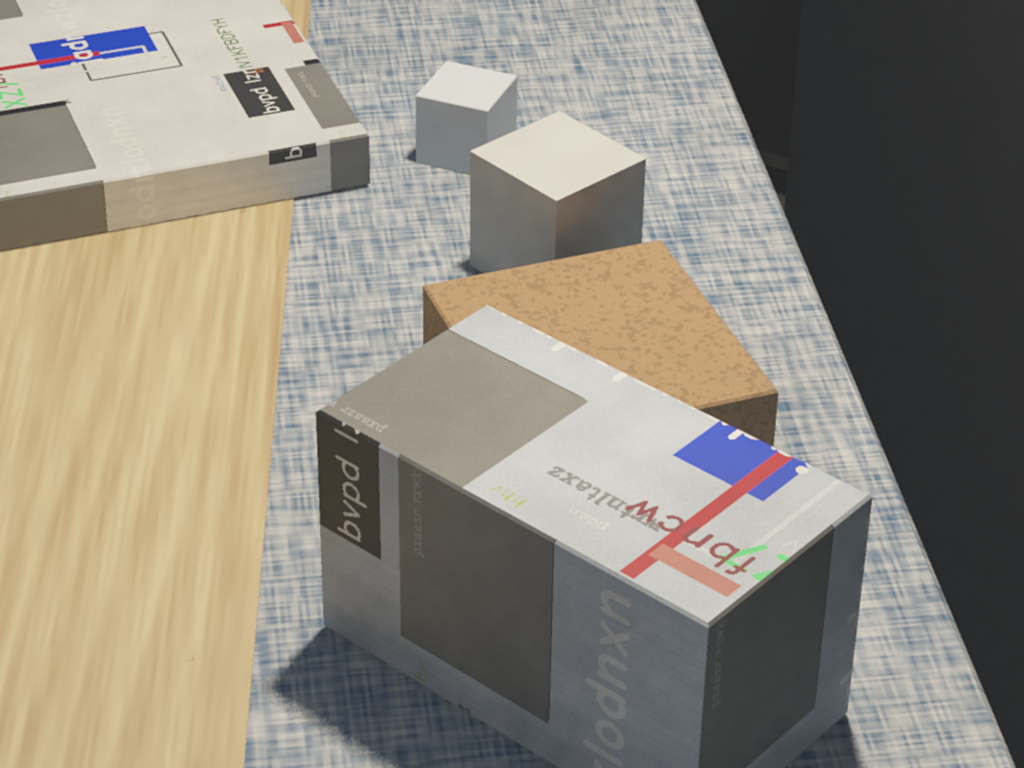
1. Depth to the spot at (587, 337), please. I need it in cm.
79.1 cm
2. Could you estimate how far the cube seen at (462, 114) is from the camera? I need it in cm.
90.9 cm
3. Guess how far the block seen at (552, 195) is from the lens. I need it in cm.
82.8 cm
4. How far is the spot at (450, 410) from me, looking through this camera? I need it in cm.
68.3 cm
